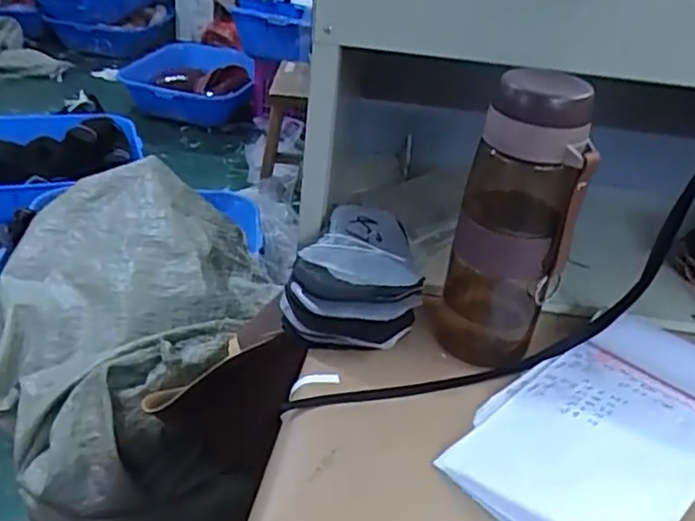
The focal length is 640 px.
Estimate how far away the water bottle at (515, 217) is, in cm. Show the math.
Endpoints: (561, 71), (474, 364)
Physical size ~ 22.6 cm
Size in the image = sqrt((561 - 474)**2 + (364 - 71)**2) = 306 px
Depth = focal length * physical size / size in the image = 640 * 22.6 / 306 = 47.3 cm
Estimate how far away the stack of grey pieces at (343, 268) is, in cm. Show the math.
Endpoints: (287, 281), (424, 280)
Physical size ~ 11.3 cm
Size in the image = sqrt((424 - 287)**2 + (281 - 280)**2) = 137 px
Depth = focal length * physical size / size in the image = 640 * 11.3 / 137 = 52.8 cm
